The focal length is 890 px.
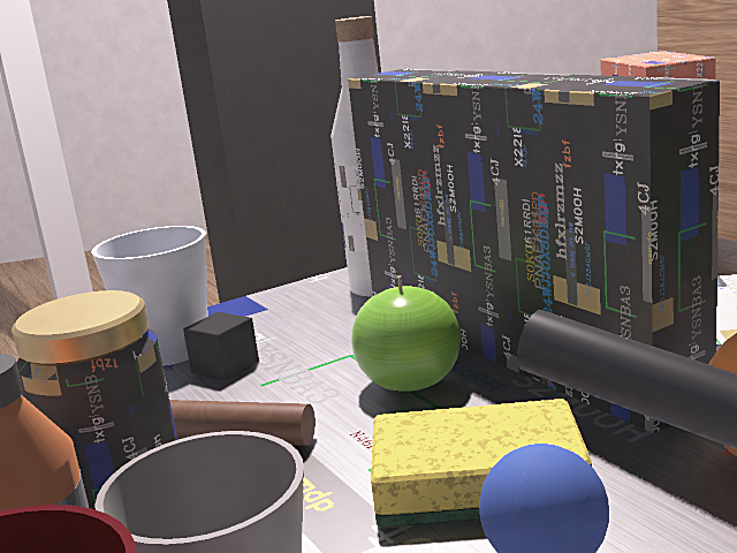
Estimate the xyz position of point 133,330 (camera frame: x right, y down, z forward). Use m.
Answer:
(-0.108, 0.025, 0.411)

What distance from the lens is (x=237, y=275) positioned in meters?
1.829

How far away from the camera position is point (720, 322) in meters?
0.598

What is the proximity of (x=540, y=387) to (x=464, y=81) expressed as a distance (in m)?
0.205

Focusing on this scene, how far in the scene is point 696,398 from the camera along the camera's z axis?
0.269 m

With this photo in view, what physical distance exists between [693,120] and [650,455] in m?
0.179

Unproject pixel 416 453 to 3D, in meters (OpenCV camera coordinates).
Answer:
(0.024, 0.090, 0.457)

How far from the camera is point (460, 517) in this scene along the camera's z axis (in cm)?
44.3

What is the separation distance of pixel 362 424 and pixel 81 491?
22.1cm

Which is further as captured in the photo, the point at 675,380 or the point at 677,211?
the point at 677,211

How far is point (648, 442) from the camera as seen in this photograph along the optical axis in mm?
495

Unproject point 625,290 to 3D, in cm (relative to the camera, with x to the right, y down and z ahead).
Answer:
(14.2, 0.8, 49.2)

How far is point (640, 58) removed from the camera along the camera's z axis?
78.8 centimetres

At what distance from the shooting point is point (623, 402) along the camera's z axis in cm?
28.4

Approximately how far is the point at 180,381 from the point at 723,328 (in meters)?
0.376

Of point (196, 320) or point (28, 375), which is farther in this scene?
point (196, 320)

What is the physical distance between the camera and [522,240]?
1.827 ft

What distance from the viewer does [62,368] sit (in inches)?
15.68

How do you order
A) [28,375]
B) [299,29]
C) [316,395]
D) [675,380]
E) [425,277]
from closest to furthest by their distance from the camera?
[675,380] < [28,375] < [316,395] < [425,277] < [299,29]

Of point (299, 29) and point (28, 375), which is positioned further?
point (299, 29)

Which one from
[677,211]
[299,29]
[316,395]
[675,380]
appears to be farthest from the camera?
[299,29]

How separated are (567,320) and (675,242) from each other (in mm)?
205

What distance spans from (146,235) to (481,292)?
28.0 centimetres
